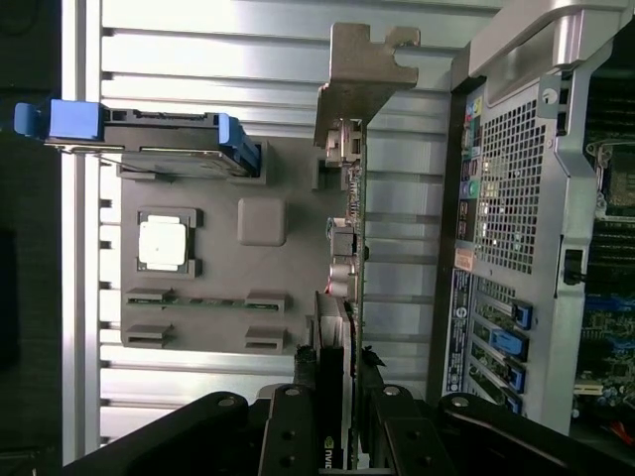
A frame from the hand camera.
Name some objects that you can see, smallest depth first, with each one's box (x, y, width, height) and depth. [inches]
silver computer case: [451, 0, 182, 433]; 10.2 in
grey component tray: [121, 139, 223, 215]; 13.8 in

